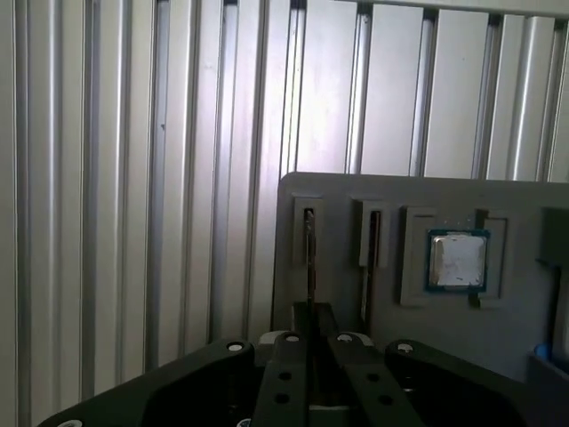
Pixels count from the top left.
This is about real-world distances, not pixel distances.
| direct distance point (12, 285)–point (153, 208) | 4.0 inches |
| point (337, 21) camera distance | 8.0 inches |
| Euclidean distance point (337, 21) to point (0, 378) | 11.9 inches |
| real distance point (80, 386) to point (79, 265) | 3.1 inches |
| point (153, 208) camera depth | 8.4 inches |
